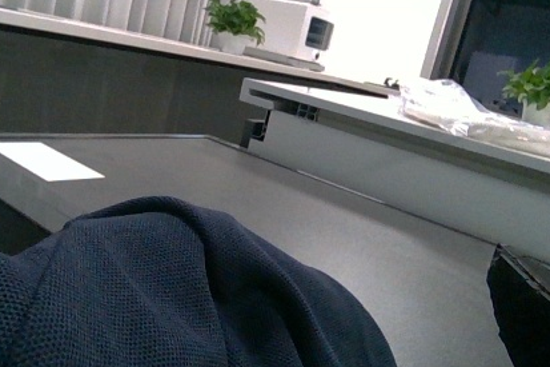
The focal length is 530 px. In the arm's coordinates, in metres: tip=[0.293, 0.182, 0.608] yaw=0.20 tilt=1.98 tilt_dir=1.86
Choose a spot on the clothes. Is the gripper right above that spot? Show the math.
Clothes: pixel (175, 338)
Spot straight below the gripper: (233, 353)
Gap right in the picture ≈ -0.012 m
Gap up in the picture ≈ -0.009 m (measured in the arm's xy plane; from this camera angle, the point appears above the landing spot)
Picture right, in the arm's axes = (cos(yaw), sin(yaw)) = (cos(0.20), sin(0.20)) = (0.980, 0.199)
Picture up, in the arm's axes = (-sin(yaw), cos(yaw)) = (-0.199, 0.980)
Move = gap right · picture right + gap up · picture up = -0.012 · (0.980, 0.199) + (-0.009) · (-0.199, 0.980) = (-0.010, -0.011) m
Goal = tip + move = (0.293, 0.182) + (-0.010, -0.011) = (0.283, 0.171) m
Distance to move = √((-0.010)² + (-0.011)²) = 0.015 m
Lined up (within 0.02 m)? 0.015 < 0.02, so yes
